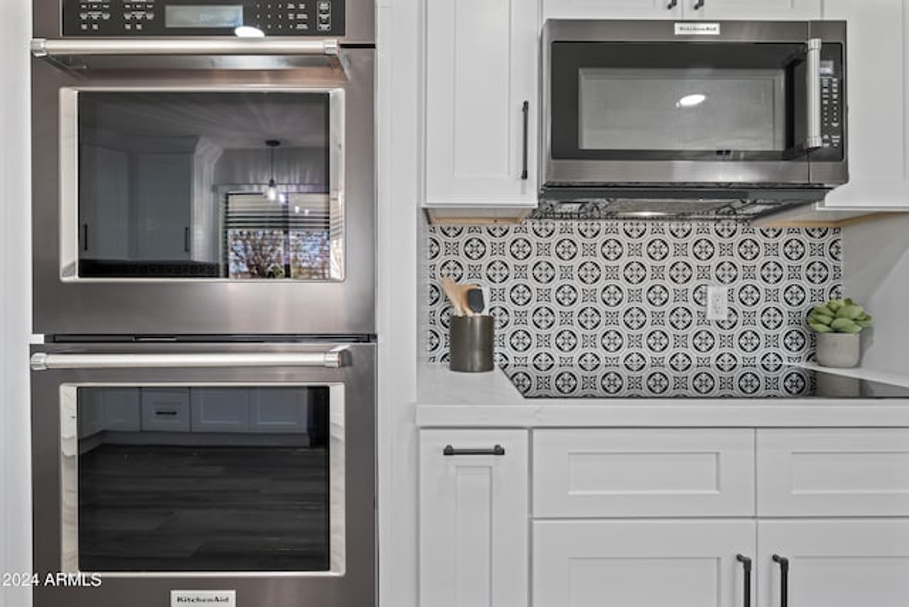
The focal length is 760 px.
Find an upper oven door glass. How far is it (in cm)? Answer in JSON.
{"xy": [206, 186], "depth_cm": 164.9}
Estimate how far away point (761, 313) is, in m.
2.42
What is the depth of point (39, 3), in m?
1.67
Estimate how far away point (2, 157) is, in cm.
167.0
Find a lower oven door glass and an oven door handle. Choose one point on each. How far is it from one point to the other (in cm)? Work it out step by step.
Lower oven door glass: pixel (203, 478), depth ≈ 168.2 cm
Oven door handle: pixel (191, 360), depth ≈ 165.3 cm
Gap across the image ≈ 26.3 cm
Depth gap = 168.2 - 165.3 = 2.9 cm
Straight-line distance = √(gap across the image² + depth gap²) = √(26.3² + 2.9²) = 26.5 cm
